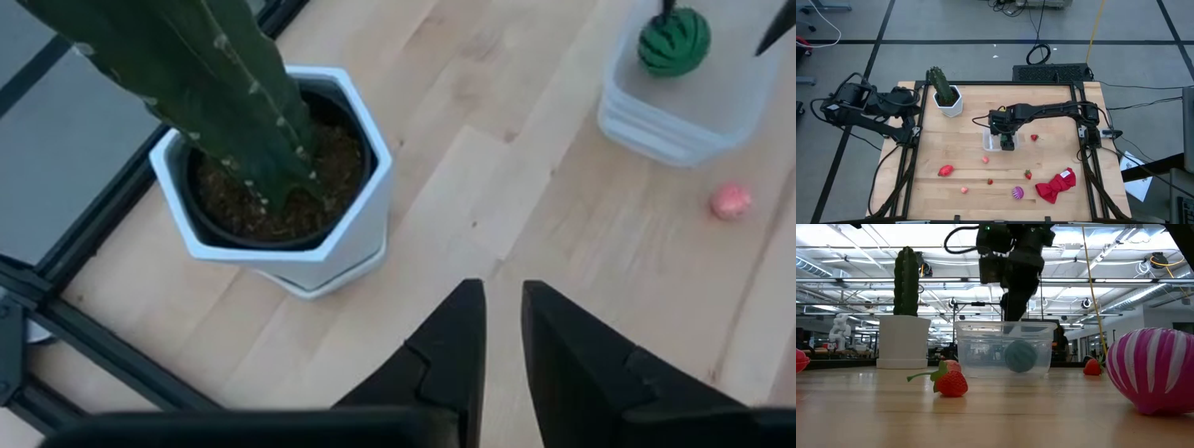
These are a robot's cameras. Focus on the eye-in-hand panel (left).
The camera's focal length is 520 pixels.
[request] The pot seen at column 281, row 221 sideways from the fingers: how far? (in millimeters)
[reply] Left by 119 millimetres.
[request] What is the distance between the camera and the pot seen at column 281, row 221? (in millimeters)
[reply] 310 millimetres.
